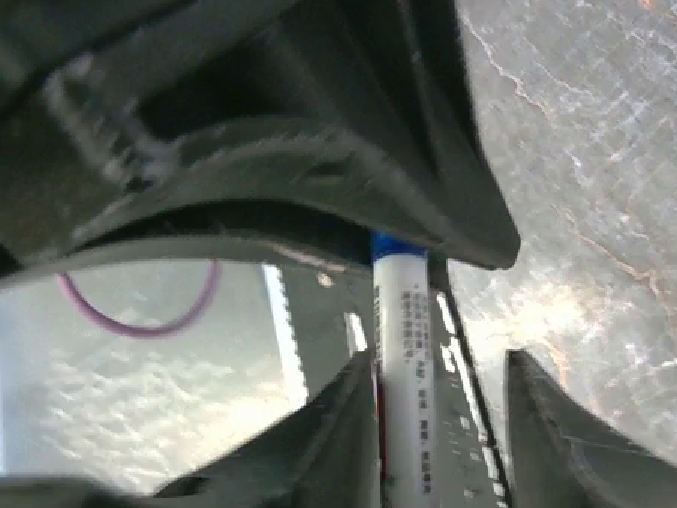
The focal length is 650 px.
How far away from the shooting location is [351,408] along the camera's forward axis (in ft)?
0.359

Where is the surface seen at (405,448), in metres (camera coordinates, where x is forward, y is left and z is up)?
(0.120, -0.013, -0.037)

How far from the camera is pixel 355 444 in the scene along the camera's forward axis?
111 mm

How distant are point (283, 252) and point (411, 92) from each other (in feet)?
0.129

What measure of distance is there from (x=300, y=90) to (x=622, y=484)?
0.210 feet

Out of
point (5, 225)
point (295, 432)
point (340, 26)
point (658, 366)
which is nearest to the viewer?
point (5, 225)

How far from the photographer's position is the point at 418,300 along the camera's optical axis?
0.431 feet

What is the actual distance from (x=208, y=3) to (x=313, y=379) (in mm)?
377

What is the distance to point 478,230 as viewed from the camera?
0.141m

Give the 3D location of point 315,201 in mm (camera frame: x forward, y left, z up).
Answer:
(106, 3, 8)

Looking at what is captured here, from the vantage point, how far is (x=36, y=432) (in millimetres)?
601

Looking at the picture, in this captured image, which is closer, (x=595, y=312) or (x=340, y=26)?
(x=340, y=26)

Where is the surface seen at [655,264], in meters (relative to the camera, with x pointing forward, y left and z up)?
(0.317, -0.165, -0.005)

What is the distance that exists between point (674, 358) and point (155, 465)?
381mm

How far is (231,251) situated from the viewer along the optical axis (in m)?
0.124

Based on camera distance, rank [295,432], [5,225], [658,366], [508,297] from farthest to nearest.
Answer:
[508,297] > [658,366] > [295,432] > [5,225]

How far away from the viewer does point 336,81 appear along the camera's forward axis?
0.111 metres

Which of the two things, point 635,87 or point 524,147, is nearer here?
point 635,87

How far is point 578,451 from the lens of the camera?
0.268 feet

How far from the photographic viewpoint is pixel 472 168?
0.147 m

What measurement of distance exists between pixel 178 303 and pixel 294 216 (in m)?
0.418

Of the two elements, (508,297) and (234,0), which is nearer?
(234,0)

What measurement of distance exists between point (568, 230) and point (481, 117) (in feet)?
0.309
